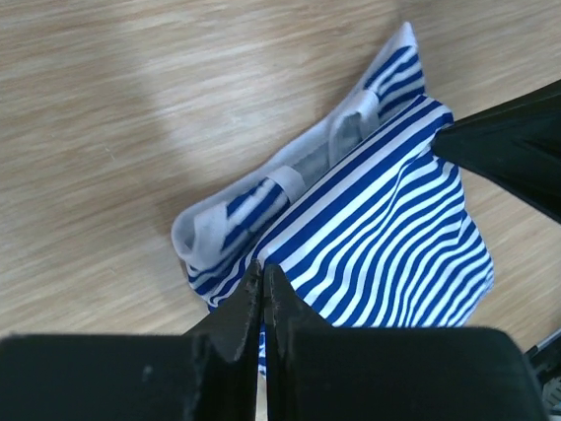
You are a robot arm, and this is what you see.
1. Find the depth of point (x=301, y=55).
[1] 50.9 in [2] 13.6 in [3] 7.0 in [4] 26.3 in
[3] 7.0 in
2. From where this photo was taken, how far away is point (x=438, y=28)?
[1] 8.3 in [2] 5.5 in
[1] 8.3 in
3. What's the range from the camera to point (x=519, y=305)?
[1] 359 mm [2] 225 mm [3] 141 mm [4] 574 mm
[1] 359 mm
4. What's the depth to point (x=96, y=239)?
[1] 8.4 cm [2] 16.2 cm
[2] 16.2 cm
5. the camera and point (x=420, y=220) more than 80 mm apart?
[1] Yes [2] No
[1] Yes
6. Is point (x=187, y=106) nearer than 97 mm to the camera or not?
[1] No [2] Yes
[1] No
